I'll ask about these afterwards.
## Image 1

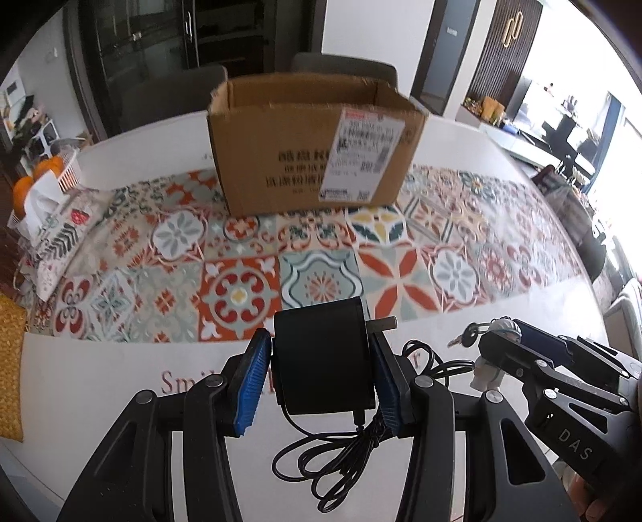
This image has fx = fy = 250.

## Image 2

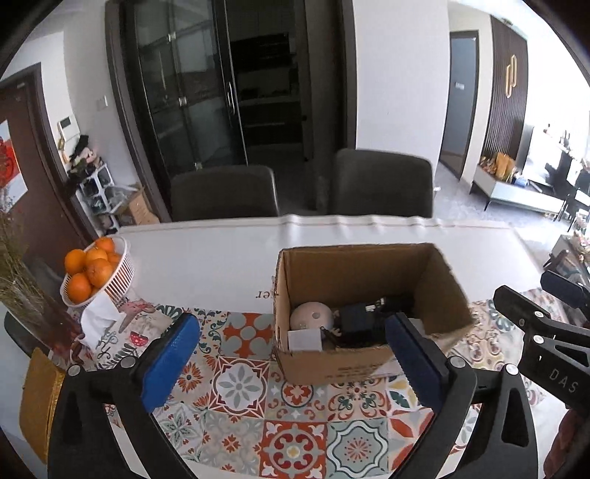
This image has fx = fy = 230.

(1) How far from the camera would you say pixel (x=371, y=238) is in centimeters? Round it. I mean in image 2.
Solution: Maybe 54 cm.
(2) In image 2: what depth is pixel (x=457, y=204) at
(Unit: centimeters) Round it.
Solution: The camera is 192 cm from pixel (x=457, y=204).
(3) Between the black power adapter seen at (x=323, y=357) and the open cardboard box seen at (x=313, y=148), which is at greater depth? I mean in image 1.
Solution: The open cardboard box sits farther back.
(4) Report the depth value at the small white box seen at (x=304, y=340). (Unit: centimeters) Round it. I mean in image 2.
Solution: Around 31 cm.
